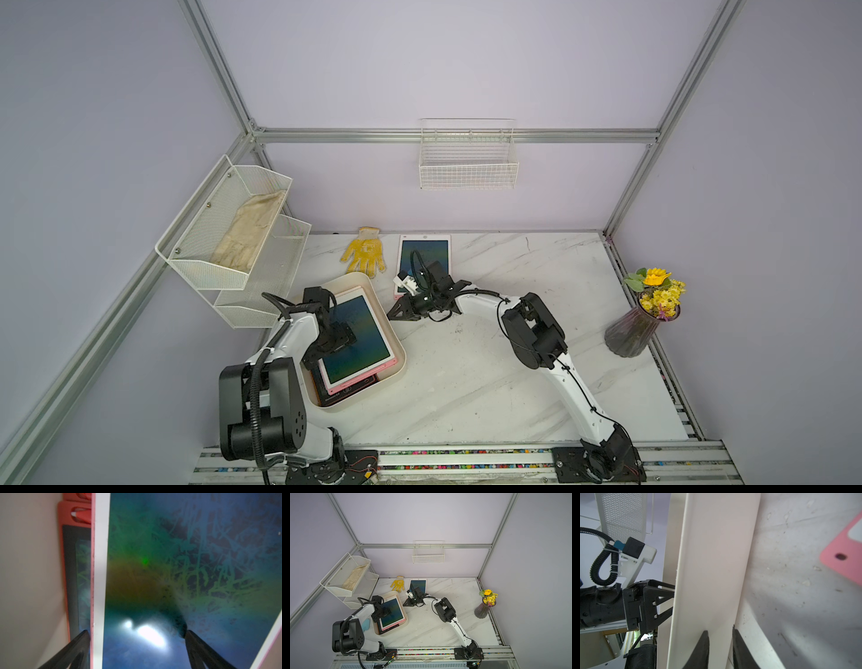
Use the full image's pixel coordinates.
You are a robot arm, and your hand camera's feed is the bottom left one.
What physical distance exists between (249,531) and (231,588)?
4.6 cm

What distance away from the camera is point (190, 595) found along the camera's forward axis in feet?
0.308

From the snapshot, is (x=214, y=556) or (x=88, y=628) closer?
(x=214, y=556)

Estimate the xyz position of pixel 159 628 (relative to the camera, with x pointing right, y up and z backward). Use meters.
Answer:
(0.020, -0.046, -0.101)

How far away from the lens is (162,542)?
78 mm

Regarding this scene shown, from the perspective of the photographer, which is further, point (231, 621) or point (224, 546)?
point (231, 621)

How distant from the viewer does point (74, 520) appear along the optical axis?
0.085 metres

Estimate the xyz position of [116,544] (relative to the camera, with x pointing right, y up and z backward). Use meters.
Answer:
(-0.018, 0.026, -0.078)

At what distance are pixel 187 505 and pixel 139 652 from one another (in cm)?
13.5

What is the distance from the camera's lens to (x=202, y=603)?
0.096 meters

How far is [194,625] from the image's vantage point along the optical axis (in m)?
0.102

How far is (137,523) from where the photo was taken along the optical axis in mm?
74

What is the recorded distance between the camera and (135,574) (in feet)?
0.278

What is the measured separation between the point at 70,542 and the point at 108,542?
0.121ft

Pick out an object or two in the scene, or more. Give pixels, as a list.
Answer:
- red tablet [67,515]

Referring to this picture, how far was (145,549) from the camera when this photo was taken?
8.0 cm

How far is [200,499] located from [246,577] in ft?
0.252
